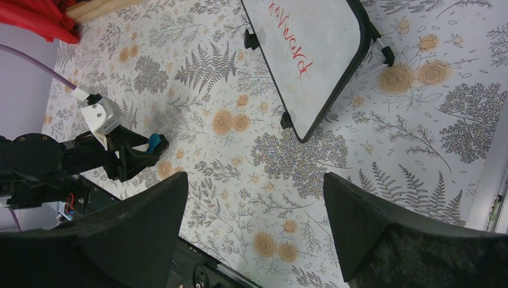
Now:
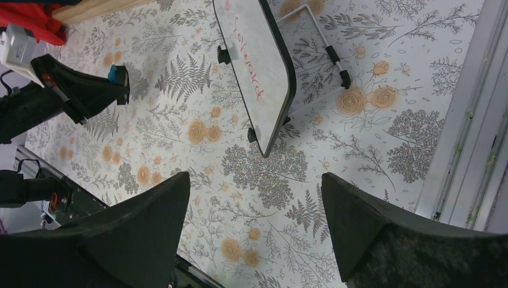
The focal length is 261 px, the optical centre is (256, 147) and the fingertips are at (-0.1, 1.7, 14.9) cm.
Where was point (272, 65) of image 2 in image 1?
[333, 27]
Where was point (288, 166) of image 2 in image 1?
[326, 152]
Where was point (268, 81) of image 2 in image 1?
[321, 49]
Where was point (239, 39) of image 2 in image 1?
[277, 14]
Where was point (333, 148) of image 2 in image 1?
[376, 130]
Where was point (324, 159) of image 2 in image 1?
[366, 142]
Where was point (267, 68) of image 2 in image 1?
[323, 33]
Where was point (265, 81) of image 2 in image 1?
[315, 51]
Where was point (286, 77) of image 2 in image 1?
[359, 33]
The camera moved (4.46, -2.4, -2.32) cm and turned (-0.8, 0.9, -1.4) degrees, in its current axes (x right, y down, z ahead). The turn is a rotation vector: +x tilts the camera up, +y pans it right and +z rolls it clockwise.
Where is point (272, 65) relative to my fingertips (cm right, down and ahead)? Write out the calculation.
Same point in image 1: (333, 27)
Lens distortion: small
With the camera's turn undone = (333, 27) rotated by (0.8, -0.9, 1.4) degrees = (332, 25)
Parallax in x = 332 - 272 = 60 px
Pixels from centre = 332 - 256 = 76 px
Depth = (focal length * move right - pixels from centre * move ahead) / parallax = (261 * 4.46 - 76 * (-2.32)) / 60 = (1164.06 - (-176.32)) / 60 = 1340.38 / 60 = 22.3 cm
Right of the camera = (x - centre x) * depth / focal length = (272 - 256) * 22.3 / 261 = 1.4 cm
Down from the camera = (y - centre y) * depth / focal length = (65 - 147) * 22.3 / 261 = -7.0 cm
Offset = (right, down, depth) - fingertips = (1.4, -7.0, 22.3) - (-0.1, 1.7, 14.9) = (1.5, -8.7, 7.4) cm
Is that point where the fingertips would close? no
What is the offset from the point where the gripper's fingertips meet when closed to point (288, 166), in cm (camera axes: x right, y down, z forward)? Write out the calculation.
Same point in image 1: (326, 152)
Lens distortion: small
With the camera's turn undone = (326, 152) rotated by (0.8, -0.9, 1.4) degrees = (322, 150)
Parallax in x = 322 - 288 = 34 px
Pixels from centre = 322 - 256 = 66 px
Depth = (focal length * move right - pixels from centre * move ahead) / parallax = (261 * 4.46 - 66 * (-2.32)) / 34 = (1164.06 - (-153.12)) / 34 = 1317.18 / 34 = 38.7 cm
Right of the camera = (x - centre x) * depth / focal length = (288 - 256) * 38.7 / 261 = 4.7 cm
Down from the camera = (y - centre y) * depth / focal length = (166 - 147) * 38.7 / 261 = 2.8 cm
Offset = (right, down, depth) - fingertips = (4.7, 2.8, 38.7) - (-0.1, 1.7, 14.9) = (4.8, 1.1, 23.8) cm
Is that point where the fingertips would close? no
